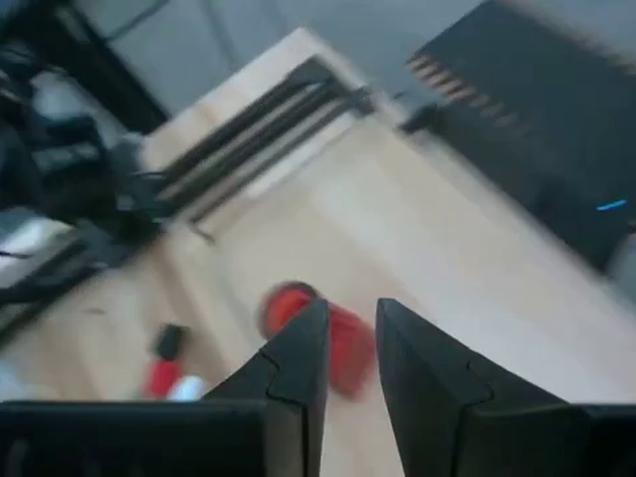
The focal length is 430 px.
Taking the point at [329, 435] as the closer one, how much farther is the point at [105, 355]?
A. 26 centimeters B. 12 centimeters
A
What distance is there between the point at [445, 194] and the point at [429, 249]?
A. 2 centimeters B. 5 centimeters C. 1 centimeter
B
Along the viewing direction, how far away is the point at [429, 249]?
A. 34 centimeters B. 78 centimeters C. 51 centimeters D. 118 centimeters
A
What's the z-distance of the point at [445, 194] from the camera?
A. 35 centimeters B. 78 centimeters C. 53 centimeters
A
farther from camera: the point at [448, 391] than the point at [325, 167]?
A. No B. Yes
A
